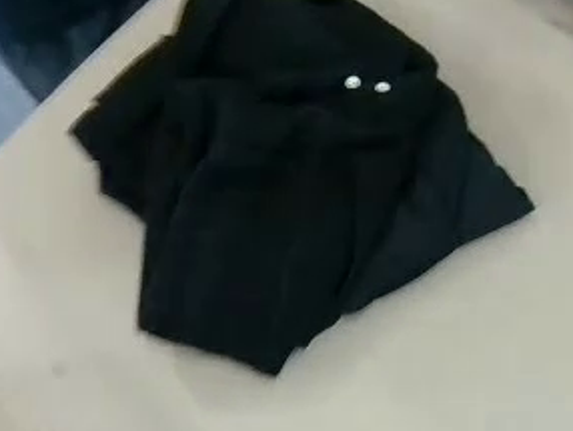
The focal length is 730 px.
For a two-finger grasp, how wide is the black garment located at (299, 163)? Measure in m.
Answer:
0.226 m
Distance of the black garment located at (299, 163) from the lens? Measure in m.
Answer:
0.439 m
